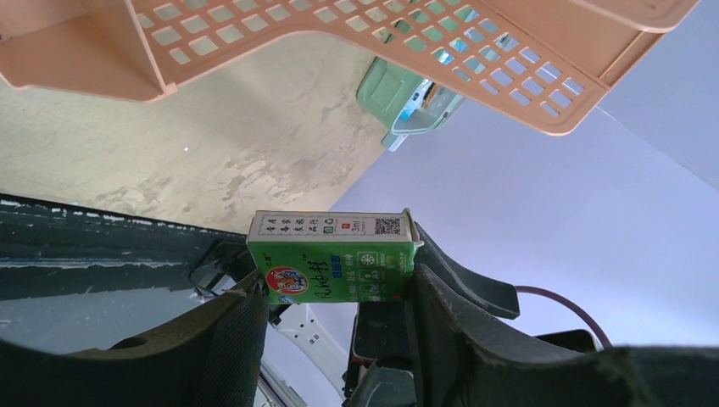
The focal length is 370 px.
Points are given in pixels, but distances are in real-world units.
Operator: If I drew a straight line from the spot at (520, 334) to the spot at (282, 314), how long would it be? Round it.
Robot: 56 cm.
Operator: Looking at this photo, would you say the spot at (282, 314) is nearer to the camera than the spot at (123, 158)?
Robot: Nope.
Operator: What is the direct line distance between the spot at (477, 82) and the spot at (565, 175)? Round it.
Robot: 73 cm.
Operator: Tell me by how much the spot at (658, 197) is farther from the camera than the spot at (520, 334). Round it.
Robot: 75 cm.
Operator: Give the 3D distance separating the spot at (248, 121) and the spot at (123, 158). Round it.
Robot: 14 cm.
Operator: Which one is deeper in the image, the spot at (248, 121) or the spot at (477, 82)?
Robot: The spot at (248, 121).
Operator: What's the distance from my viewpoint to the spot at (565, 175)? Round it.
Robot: 87 cm.
